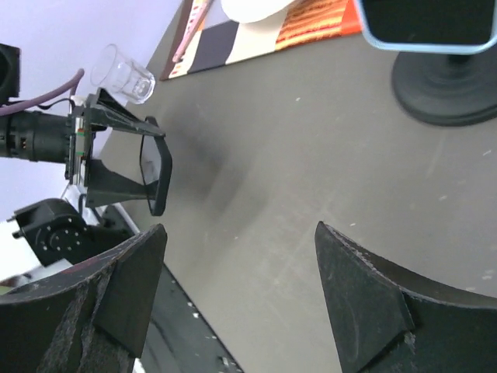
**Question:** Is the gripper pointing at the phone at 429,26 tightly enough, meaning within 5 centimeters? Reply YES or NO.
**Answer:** NO

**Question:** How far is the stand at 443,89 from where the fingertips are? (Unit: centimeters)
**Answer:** Looks like 22.9 centimeters.

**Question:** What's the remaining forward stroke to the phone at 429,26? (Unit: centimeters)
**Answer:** Roughly 9.5 centimeters.

